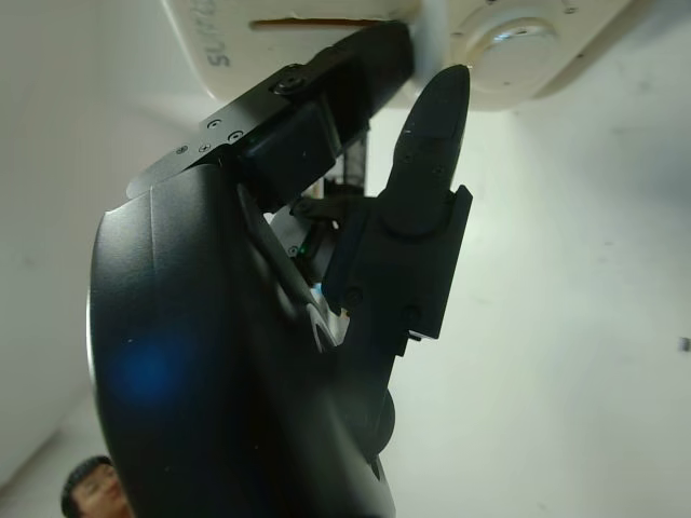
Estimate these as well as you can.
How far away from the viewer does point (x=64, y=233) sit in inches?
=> 33.6 in
